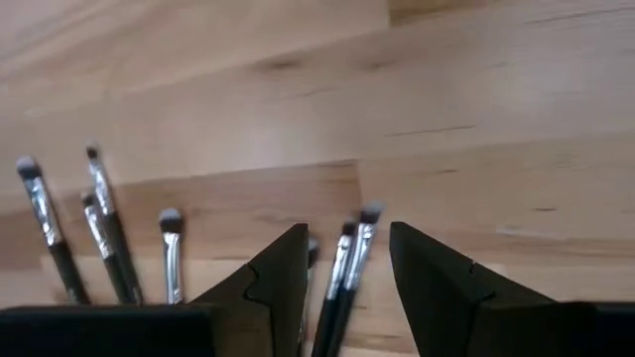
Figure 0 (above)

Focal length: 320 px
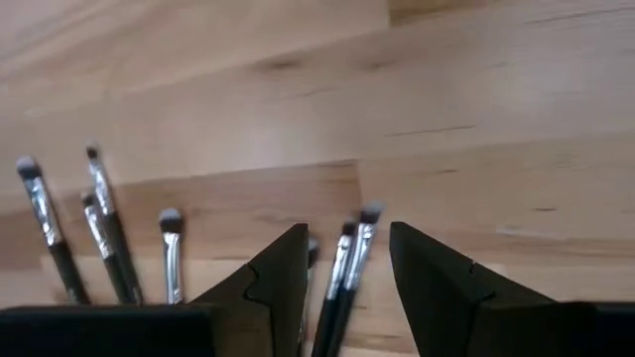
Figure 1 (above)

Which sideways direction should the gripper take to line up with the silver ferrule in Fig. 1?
left
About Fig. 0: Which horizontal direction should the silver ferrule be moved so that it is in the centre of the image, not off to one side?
right
